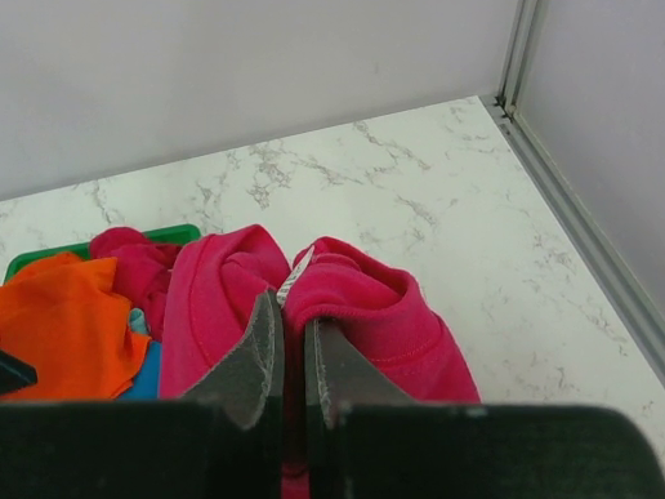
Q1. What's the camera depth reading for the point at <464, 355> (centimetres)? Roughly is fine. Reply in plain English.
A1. The camera depth at the point at <464, 355> is 56 centimeters.

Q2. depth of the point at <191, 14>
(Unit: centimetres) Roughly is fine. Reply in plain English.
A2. Measured from the camera, the point at <191, 14> is 61 centimeters away.

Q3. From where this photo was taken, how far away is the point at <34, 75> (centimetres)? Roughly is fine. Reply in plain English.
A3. Seen from the camera, the point at <34, 75> lies at a depth of 62 centimeters.

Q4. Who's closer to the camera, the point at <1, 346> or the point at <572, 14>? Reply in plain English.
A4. Weighing the point at <1, 346> against the point at <572, 14> for camera distance, the nearer is the point at <1, 346>.

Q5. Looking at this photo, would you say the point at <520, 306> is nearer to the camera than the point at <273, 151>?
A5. Yes

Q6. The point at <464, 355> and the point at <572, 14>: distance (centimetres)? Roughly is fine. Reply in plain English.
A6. The estimated distance from the point at <572, 14> to the point at <464, 355> is 44 centimeters.

